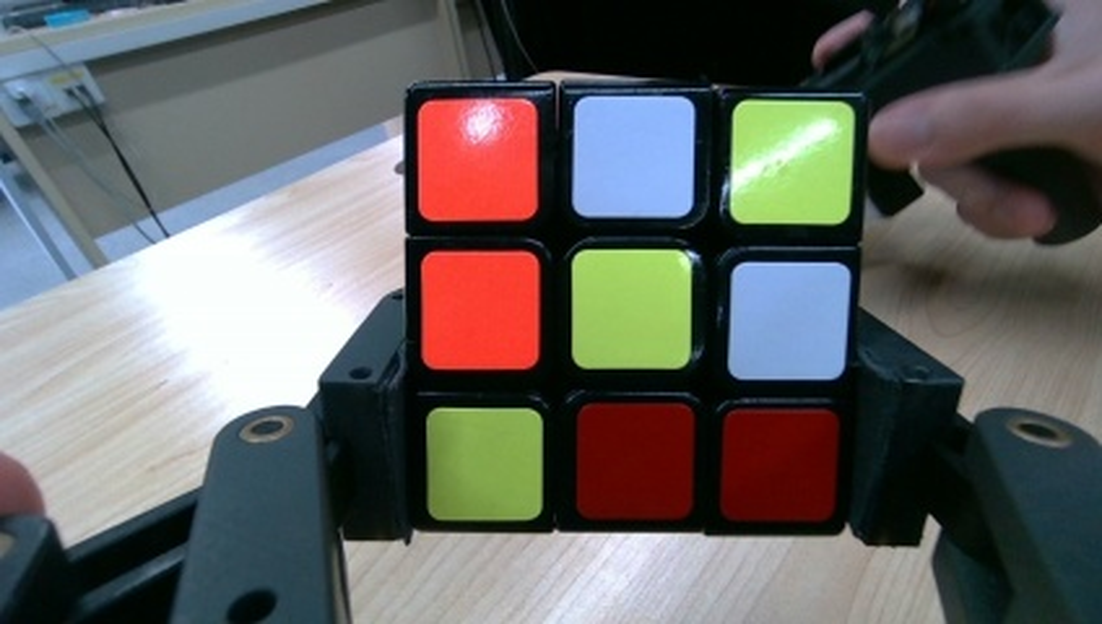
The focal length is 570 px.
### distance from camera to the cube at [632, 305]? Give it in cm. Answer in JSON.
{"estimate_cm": 7.7}

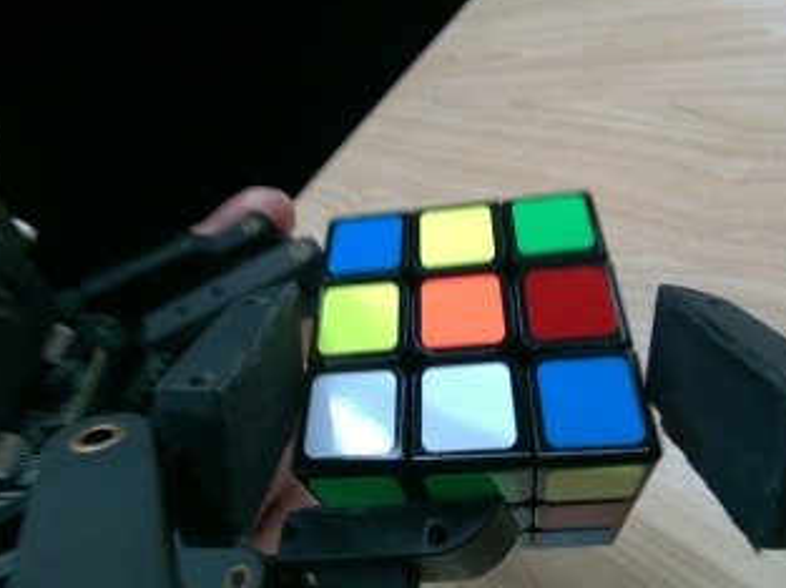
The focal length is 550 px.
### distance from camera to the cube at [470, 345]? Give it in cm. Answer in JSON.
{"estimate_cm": 10.2}

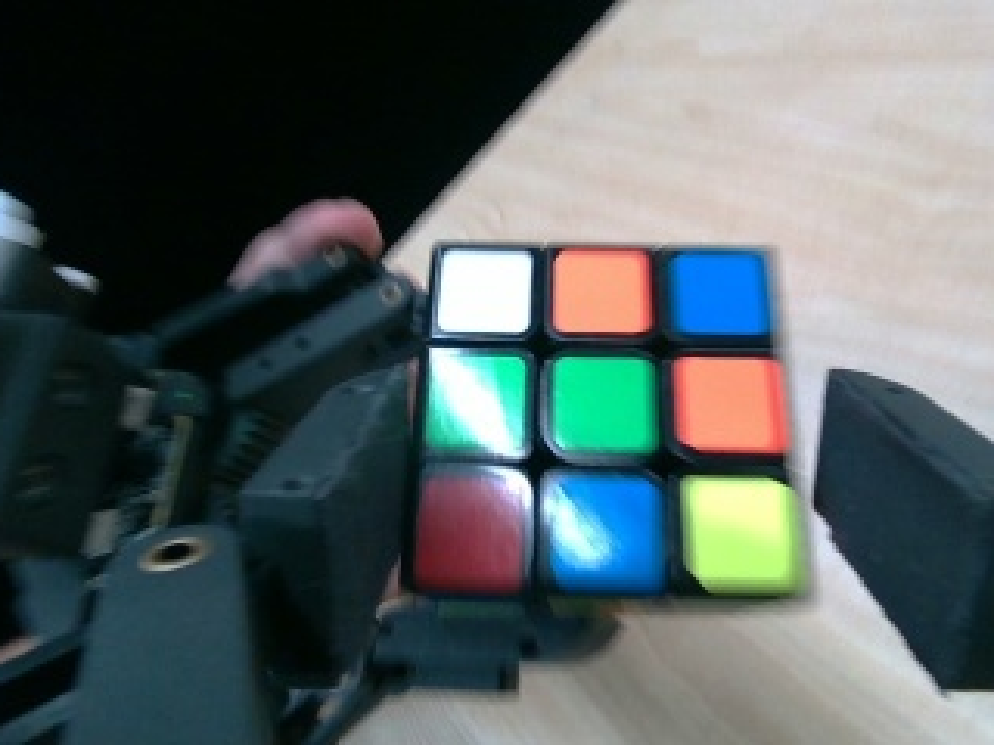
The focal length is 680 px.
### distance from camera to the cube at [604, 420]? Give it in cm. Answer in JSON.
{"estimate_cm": 8.5}

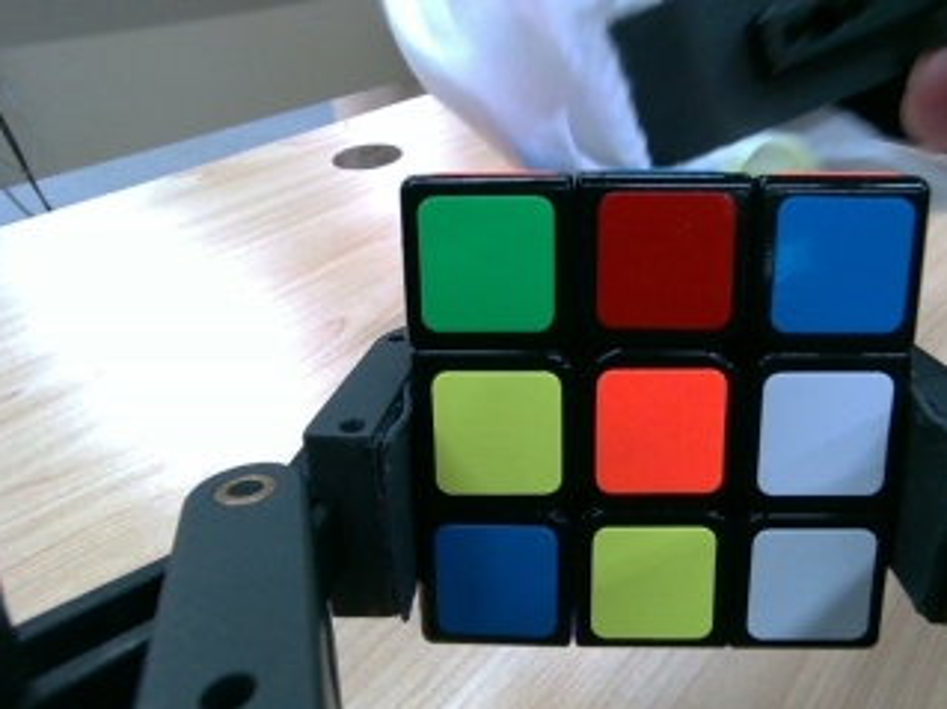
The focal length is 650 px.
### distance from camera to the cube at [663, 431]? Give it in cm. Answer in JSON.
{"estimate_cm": 8.1}

